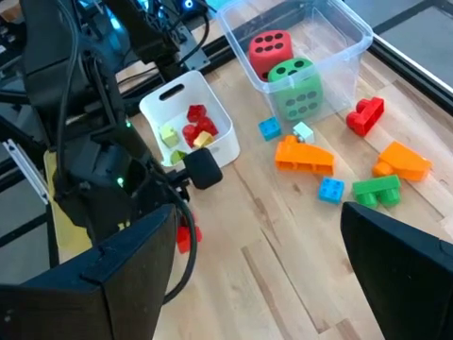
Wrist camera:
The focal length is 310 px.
[INFO] the green die located at column 299, row 99 L/R: right
[INFO] the green die located at column 299, row 99 camera depth: 48.2 cm
